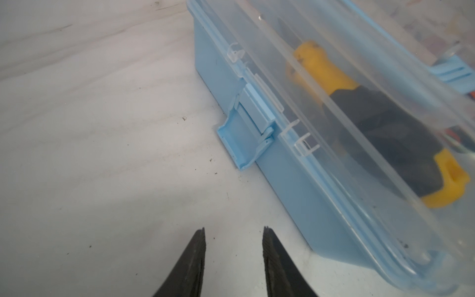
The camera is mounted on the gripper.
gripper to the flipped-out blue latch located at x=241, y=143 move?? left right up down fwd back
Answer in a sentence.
Go 0.008 m right, 0.017 m up and 0.080 m forward.
